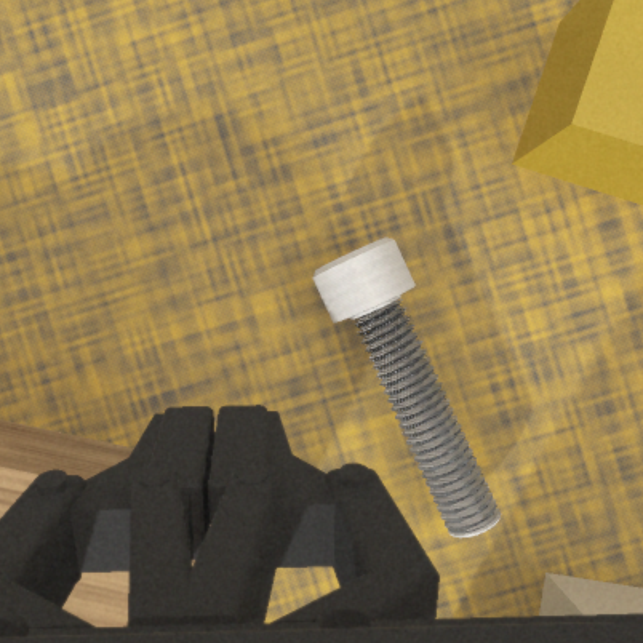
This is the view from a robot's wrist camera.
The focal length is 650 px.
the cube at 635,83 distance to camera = 6.0 inches.
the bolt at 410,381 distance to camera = 6.9 inches.
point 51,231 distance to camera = 7.5 inches.
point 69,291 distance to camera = 7.6 inches.
